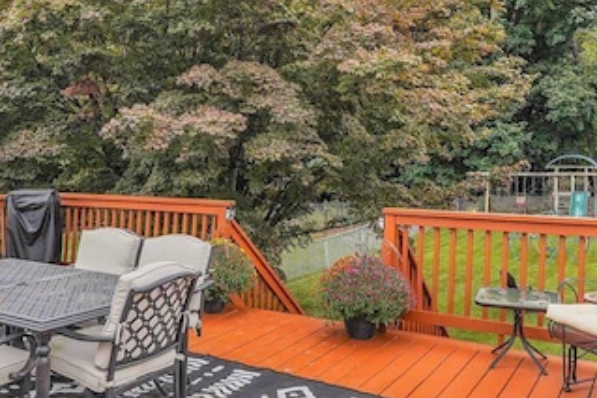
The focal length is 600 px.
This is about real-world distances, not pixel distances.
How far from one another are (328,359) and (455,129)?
17.8ft

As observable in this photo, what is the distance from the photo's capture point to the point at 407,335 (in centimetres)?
454

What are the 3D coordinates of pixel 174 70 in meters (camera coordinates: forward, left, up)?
(7.58, 1.61, 1.67)

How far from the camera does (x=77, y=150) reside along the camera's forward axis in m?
7.74

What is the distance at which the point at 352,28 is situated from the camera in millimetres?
7178

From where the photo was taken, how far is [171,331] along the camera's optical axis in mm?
2809

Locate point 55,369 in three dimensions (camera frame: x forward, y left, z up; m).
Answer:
(2.65, 1.12, -0.79)

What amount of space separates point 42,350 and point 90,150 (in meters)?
6.07

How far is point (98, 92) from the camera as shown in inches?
301

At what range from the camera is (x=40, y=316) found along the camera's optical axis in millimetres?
2512

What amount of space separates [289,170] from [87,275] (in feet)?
14.6

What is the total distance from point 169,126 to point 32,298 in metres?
3.59

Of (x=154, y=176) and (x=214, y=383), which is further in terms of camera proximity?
(x=154, y=176)

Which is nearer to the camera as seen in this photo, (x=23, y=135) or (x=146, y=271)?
(x=146, y=271)

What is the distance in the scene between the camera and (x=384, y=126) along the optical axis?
8.30 metres

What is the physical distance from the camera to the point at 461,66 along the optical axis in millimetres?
11042

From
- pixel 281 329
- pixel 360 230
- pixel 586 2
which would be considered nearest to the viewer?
pixel 281 329

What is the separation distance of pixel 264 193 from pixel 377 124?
1.87m

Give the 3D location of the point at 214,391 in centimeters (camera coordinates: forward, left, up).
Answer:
(341, 49, -110)

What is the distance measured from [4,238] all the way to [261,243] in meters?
3.59

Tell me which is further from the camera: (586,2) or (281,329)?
(586,2)

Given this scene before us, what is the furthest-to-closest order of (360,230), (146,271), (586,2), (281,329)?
(586,2) → (360,230) → (281,329) → (146,271)

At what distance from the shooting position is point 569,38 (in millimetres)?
21047
